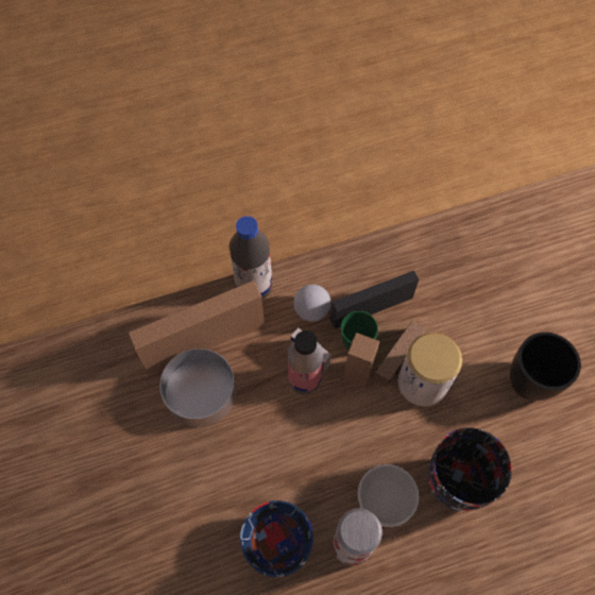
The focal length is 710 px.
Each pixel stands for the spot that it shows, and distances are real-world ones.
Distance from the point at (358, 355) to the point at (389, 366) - 9 cm
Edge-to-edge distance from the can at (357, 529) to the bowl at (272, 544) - 3 cm
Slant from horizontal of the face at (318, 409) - 0°
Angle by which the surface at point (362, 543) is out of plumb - 90°
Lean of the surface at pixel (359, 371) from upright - 0°
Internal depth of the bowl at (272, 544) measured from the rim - 5 cm
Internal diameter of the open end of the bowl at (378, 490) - 8 cm
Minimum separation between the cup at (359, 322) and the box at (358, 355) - 1 cm
